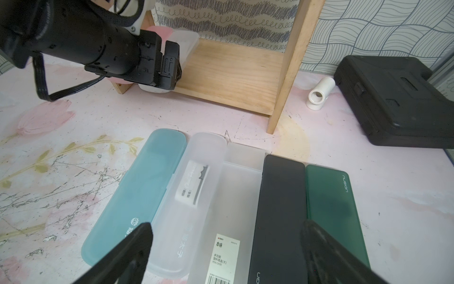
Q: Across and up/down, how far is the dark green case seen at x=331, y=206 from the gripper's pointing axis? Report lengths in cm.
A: Right: 16.0cm and down: 10.4cm
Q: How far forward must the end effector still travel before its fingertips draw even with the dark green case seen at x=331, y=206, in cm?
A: 11.1cm
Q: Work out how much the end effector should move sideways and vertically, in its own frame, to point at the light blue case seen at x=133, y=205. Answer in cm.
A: Left: 14.3cm and down: 10.8cm
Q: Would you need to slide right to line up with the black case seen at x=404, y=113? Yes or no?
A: Yes
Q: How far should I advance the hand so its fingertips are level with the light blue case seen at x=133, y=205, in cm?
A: 11.4cm
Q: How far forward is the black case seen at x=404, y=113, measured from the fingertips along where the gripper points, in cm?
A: 22.3cm
